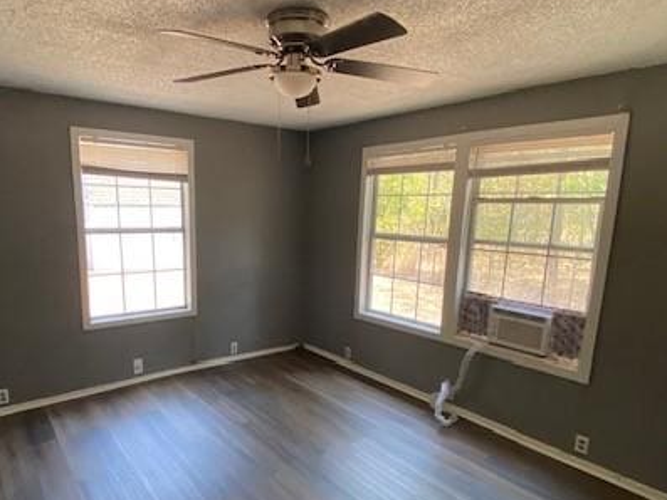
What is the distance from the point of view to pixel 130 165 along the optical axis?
3.60m

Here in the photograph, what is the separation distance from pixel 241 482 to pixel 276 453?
38 centimetres

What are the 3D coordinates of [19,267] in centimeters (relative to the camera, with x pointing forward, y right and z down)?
(301, -240, 14)

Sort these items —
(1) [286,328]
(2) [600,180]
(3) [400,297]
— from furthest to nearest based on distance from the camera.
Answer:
(1) [286,328] → (3) [400,297] → (2) [600,180]

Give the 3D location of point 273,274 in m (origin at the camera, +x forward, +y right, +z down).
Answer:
(4.71, -0.70, 0.29)

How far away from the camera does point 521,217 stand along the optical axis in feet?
10.6

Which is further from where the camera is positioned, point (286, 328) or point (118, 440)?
point (286, 328)

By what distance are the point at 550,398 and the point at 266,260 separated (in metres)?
2.86

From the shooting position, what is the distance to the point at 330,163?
15.2 feet

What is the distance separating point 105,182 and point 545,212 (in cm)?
335

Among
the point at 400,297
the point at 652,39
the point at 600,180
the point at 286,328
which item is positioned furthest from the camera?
the point at 286,328

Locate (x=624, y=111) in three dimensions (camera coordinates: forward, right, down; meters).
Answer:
(2.80, 1.63, -0.77)

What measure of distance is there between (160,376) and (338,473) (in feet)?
6.88

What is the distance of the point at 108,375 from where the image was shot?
3.51 meters

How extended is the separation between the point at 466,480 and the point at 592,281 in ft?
4.78

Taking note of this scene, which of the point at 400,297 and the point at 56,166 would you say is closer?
the point at 56,166

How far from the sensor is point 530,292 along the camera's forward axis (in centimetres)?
321

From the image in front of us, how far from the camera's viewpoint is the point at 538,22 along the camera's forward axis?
2134 millimetres

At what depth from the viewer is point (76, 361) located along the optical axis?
3.32 m

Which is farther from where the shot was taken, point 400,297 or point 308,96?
point 400,297

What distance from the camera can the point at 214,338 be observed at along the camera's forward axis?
424 centimetres

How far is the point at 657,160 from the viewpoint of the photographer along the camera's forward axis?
8.81 ft

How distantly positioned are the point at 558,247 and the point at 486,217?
1.80ft
